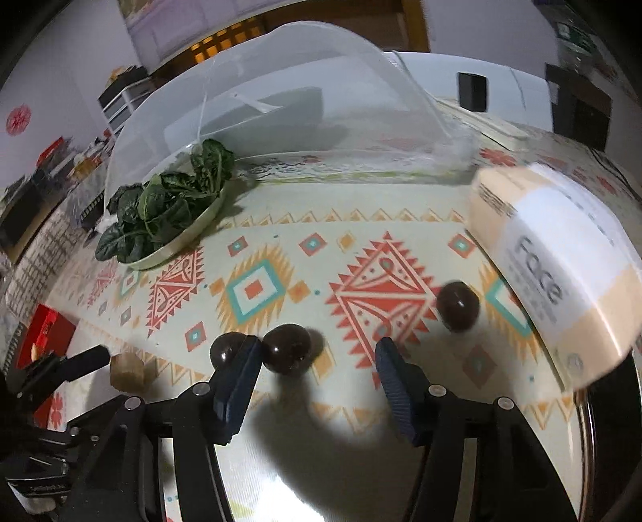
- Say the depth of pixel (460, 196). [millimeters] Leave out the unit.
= 188
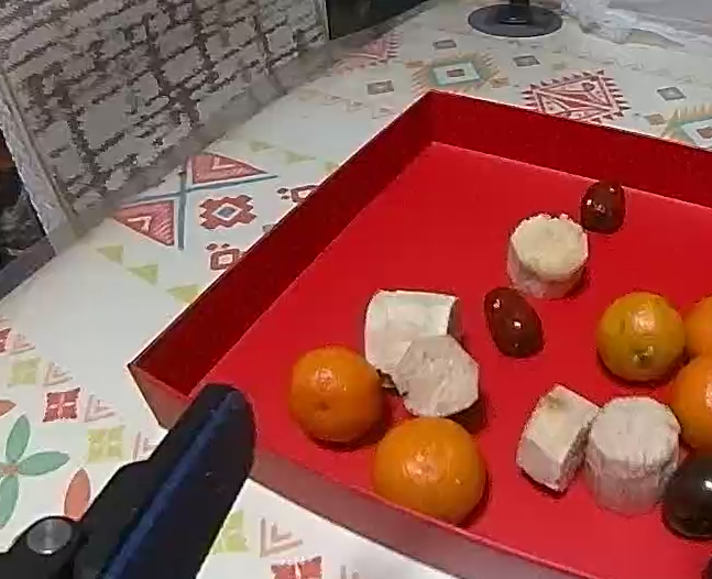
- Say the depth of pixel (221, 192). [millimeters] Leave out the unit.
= 381
